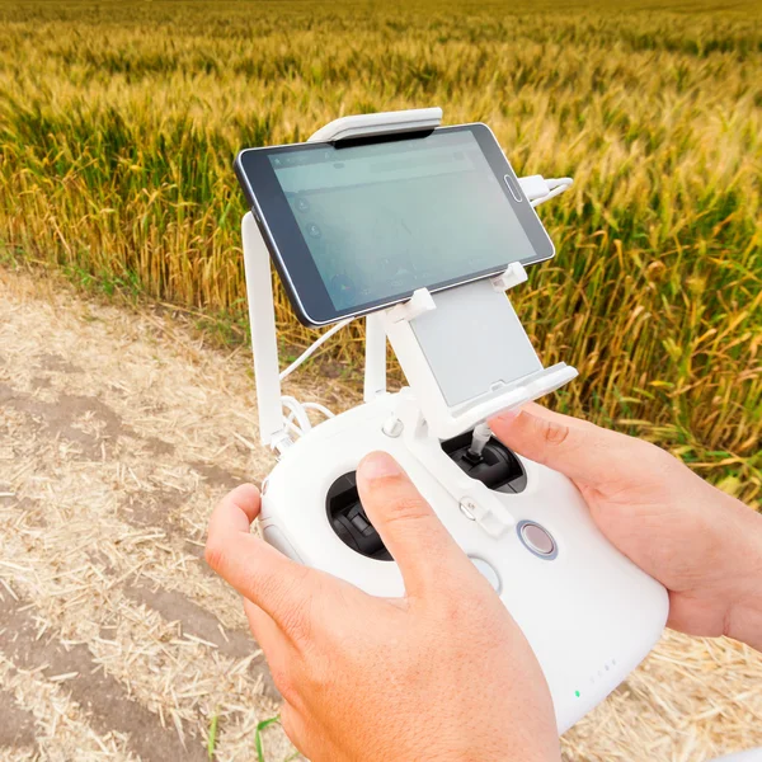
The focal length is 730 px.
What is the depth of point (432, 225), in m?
0.313
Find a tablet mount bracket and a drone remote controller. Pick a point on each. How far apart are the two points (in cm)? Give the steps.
Tablet mount bracket: pixel (424, 340), depth ~ 29.4 cm
Drone remote controller: pixel (456, 470), depth ~ 32.5 cm
Difference in the image plane ~ 5.8 cm
Depth difference = 32.5 - 29.4 = 3.1 cm
Distance = sqrt(difference in the image plane**2 + depth difference**2) = sqrt(5.8**2 + 3.1**2) = 6.6 cm
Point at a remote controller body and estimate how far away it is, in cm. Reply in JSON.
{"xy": [522, 560], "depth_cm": 30.5}
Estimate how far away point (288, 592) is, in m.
0.260
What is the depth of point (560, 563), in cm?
30.9
